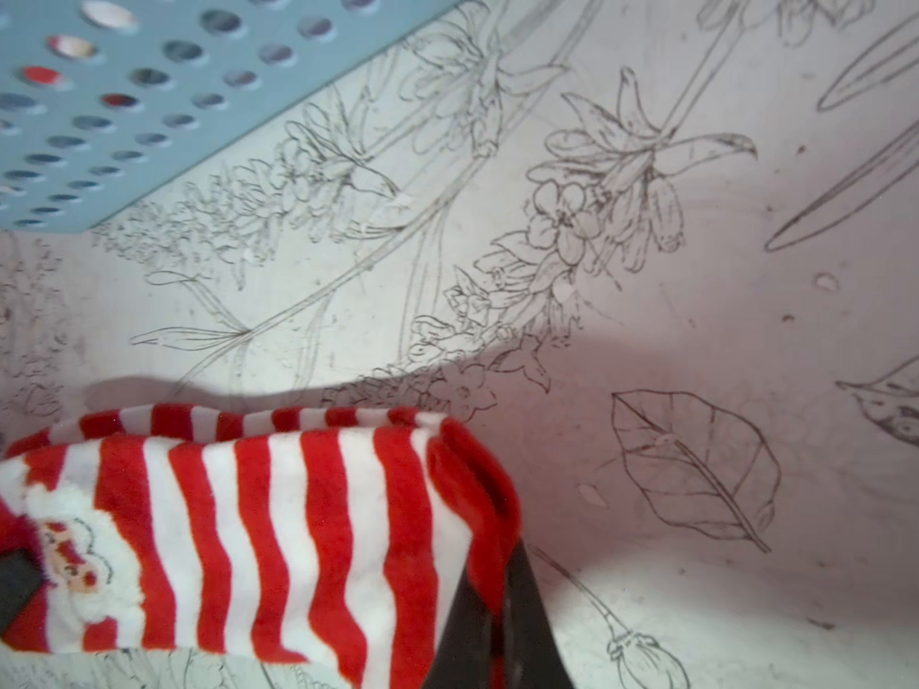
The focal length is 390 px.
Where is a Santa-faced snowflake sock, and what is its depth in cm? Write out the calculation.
Location: (283, 535)
Opposite edges: (233, 653), (237, 414)
Apparent size = sqrt((237 - 233)^2 + (653 - 414)^2) = 239 px
True size ≈ 8.9 cm
Depth = focal length * true size / apparent size = 390 * 8.9 / 239 = 14.5 cm
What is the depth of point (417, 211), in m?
0.12
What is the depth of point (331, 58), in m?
0.12
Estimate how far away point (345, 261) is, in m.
0.14
